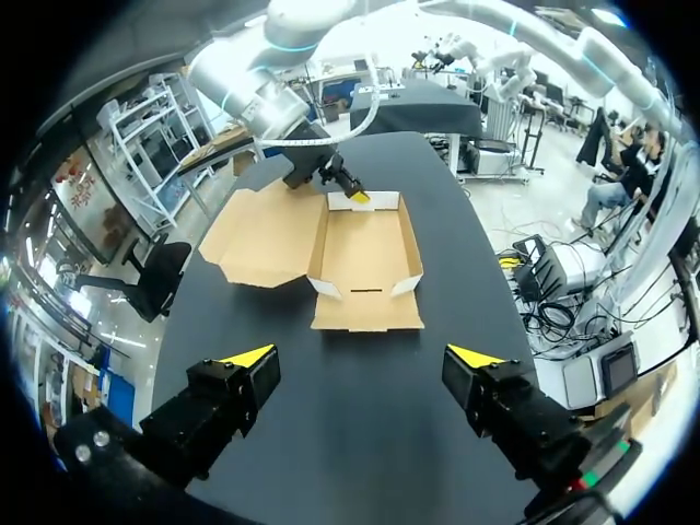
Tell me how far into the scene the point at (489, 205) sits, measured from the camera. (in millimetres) ~1467mm
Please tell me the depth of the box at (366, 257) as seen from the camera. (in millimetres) ~374mm
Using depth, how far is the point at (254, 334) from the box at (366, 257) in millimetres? ~229mm
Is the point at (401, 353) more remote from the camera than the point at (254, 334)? No
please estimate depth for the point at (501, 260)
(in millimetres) ~1121mm
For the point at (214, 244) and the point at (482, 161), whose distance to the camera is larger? The point at (482, 161)
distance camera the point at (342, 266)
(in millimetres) ~365mm
